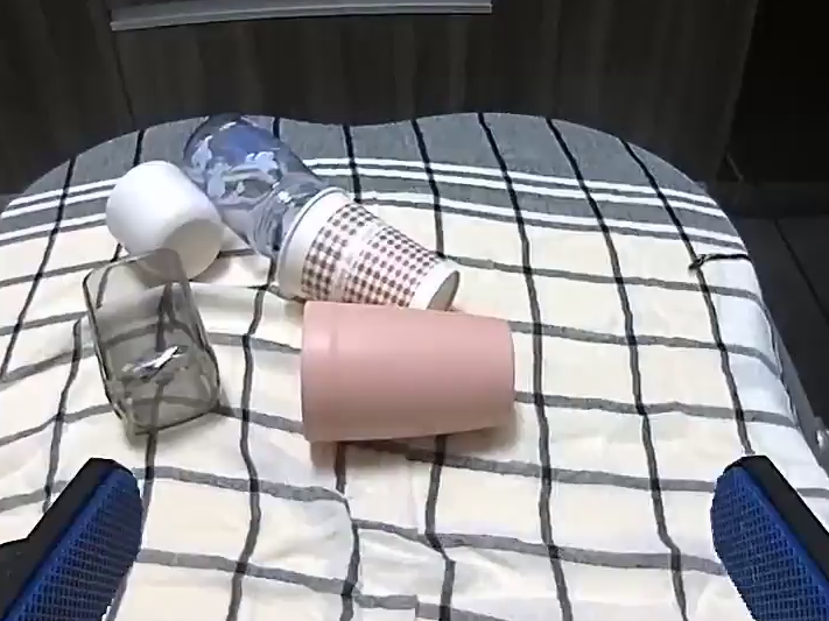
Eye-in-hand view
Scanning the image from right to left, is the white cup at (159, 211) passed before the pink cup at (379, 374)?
no
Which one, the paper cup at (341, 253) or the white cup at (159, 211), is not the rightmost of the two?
the white cup
